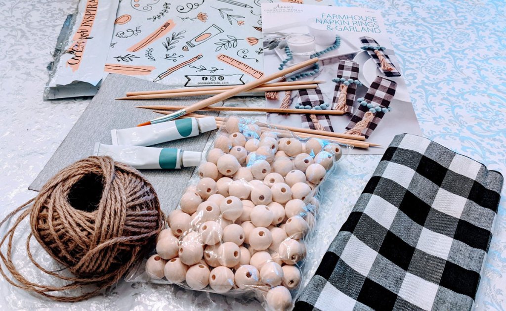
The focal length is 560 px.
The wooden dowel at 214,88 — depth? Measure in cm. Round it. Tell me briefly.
Approximately 55 cm.

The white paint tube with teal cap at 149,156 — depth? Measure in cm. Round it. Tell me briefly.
Approximately 48 cm.

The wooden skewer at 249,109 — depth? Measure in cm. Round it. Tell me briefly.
Approximately 54 cm.

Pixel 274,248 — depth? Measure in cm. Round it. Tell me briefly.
Approximately 42 cm.

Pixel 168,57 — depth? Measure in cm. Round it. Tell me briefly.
Approximately 59 cm.

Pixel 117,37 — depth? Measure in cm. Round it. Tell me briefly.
Approximately 61 cm.

